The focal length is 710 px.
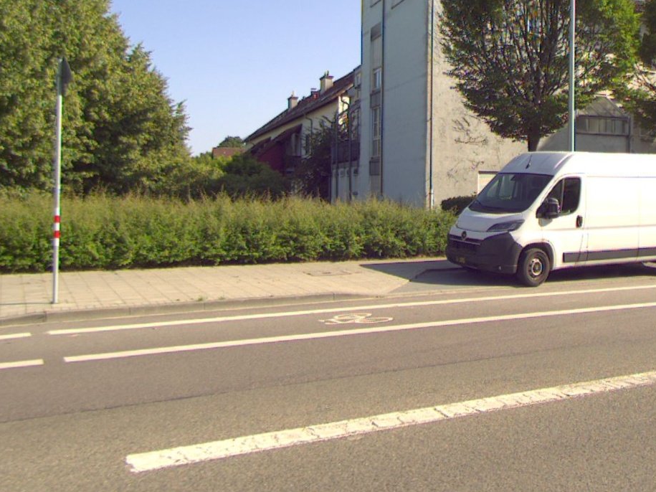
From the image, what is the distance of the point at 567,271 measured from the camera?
544 inches

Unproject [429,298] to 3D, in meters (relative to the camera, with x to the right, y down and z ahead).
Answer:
(1.50, 0.73, 10.23)

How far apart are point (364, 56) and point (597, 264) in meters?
17.8

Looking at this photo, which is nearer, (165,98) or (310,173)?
(310,173)

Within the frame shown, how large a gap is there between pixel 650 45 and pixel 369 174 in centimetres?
1313

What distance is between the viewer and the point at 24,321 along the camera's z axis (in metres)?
9.15

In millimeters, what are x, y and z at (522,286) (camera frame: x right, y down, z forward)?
(3320, 663, 11825)

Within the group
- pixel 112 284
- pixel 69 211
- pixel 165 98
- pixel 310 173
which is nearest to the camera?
pixel 112 284

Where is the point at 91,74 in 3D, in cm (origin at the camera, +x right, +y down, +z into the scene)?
(-843, -597, 2617)

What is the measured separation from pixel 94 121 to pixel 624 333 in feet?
71.7

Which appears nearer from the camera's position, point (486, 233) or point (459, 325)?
point (459, 325)

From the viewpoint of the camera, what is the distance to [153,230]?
1404 cm

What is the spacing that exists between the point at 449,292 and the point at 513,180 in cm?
469

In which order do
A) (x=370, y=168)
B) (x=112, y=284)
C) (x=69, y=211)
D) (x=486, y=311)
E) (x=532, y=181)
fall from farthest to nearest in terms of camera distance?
(x=370, y=168), (x=532, y=181), (x=69, y=211), (x=112, y=284), (x=486, y=311)

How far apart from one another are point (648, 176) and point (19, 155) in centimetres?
1468

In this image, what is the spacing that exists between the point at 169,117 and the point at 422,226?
124 ft

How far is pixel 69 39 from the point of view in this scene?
24.6 m

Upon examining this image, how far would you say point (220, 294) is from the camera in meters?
10.6

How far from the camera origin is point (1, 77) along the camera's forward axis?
54.4ft

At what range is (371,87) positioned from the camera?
2959cm

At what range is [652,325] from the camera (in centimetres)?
769

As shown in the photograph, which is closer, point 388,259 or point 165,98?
point 388,259

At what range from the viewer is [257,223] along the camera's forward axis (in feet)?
48.5
